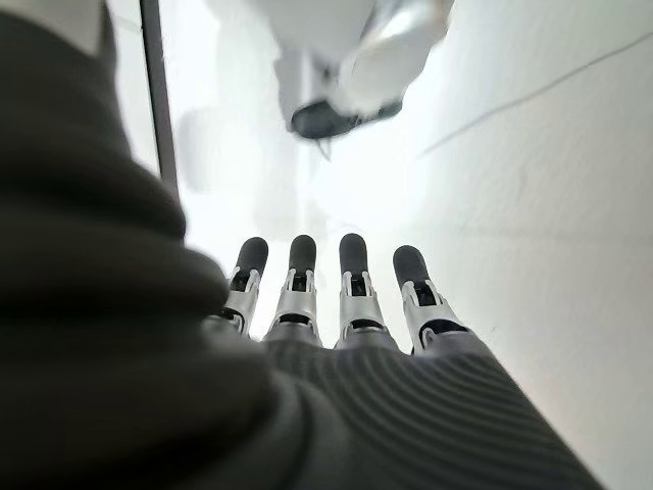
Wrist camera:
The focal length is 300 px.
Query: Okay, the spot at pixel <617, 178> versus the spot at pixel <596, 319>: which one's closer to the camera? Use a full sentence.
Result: Between the spot at pixel <617, 178> and the spot at pixel <596, 319>, the one closer to the camera is the spot at pixel <617, 178>.
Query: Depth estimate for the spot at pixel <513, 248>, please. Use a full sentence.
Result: The distance from the camera to the spot at pixel <513, 248> comes out to 56.7 cm.
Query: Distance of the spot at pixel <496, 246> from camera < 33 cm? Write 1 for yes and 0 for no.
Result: 0
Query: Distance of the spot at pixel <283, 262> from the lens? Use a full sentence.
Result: The spot at pixel <283, 262> lies at roughly 63.5 cm from the camera.
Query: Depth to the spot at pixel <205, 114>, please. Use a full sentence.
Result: The camera sees the spot at pixel <205, 114> at a depth of 56.2 cm.
